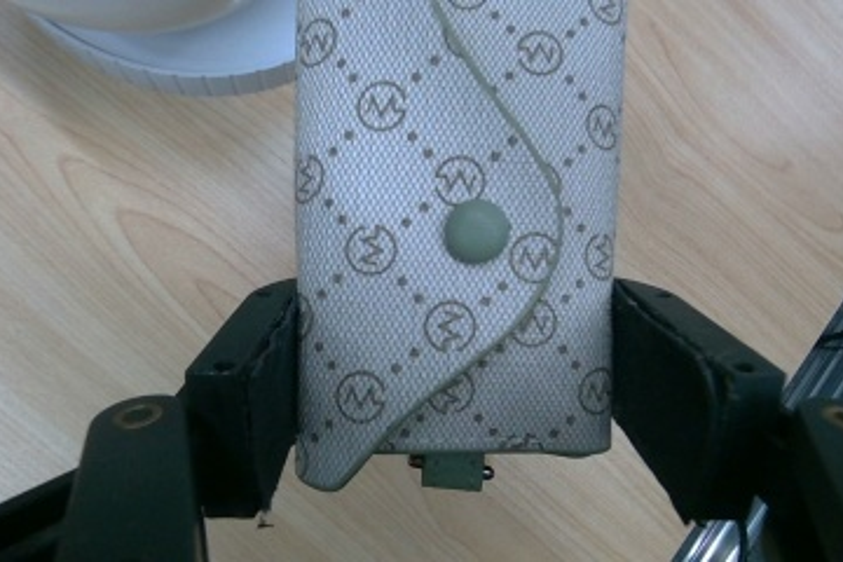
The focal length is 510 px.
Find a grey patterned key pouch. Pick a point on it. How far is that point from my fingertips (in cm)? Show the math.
Where the fingertips would meet: pixel (451, 310), depth: about 11.2 cm
Grey patterned key pouch: pixel (462, 90), depth: about 8.2 cm
Ahead = object depth - fingertip depth = 8.2 - 11.2 = -3.0 cm
Right of the fingertips: about -0.1 cm
Down from the fingertips: about -3.7 cm
Total distance = sqrt(ahead^2 + right^2 + down^2) = sqrt((-3.0)^2 + (-0.1)^2 + (-3.7)^2) = 4.8 cm
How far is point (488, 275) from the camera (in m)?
0.084
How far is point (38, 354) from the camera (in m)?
0.181
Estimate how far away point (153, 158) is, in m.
0.195
